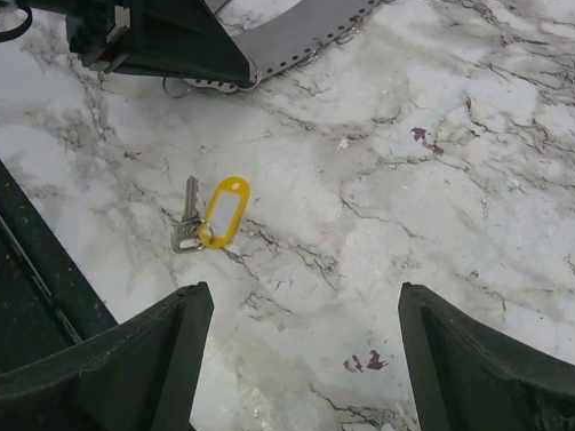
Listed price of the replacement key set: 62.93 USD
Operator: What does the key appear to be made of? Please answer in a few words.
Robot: Silver-coloured metal
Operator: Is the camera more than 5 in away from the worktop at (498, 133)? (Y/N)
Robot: Y
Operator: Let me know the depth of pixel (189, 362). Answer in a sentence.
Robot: Looking through the camera, pixel (189, 362) is about 5 in away.
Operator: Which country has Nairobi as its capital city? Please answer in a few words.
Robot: Kenya
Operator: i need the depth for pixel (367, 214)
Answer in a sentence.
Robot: The distance between the lens and pixel (367, 214) is 10 in.
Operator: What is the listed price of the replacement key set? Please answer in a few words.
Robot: 62.93 USD
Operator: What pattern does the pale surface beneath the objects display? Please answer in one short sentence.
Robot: The surface displays a marbled pattern with irregular dark veins.
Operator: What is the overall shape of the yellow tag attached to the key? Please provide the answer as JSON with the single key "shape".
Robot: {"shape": "rounded rectangle"}
